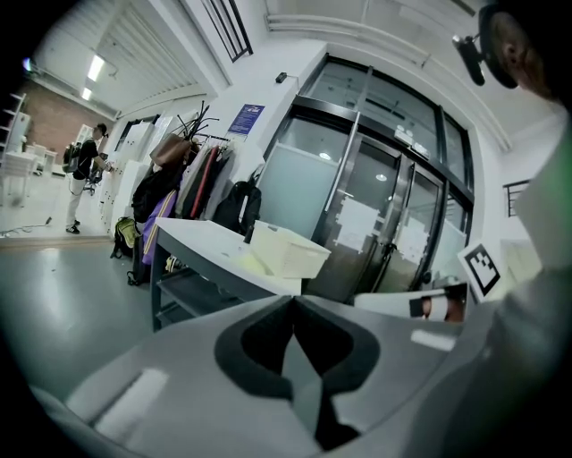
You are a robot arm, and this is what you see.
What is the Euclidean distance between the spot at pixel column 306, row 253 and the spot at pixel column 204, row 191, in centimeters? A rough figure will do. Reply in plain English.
distance from the spot at pixel column 306, row 253 to the spot at pixel column 204, row 191 is roughly 104 centimeters
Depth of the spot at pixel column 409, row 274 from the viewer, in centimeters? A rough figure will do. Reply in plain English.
The spot at pixel column 409, row 274 is at a depth of 143 centimeters.
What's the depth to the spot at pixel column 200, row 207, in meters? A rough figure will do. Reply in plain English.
The depth of the spot at pixel column 200, row 207 is 1.04 meters.
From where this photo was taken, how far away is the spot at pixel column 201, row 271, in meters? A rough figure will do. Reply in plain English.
Seen from the camera, the spot at pixel column 201, row 271 lies at a depth of 0.46 meters.
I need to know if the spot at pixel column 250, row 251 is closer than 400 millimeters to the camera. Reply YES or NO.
NO.
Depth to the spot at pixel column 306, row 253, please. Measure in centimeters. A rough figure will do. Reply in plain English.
The spot at pixel column 306, row 253 appears at a camera distance of 51 centimeters.
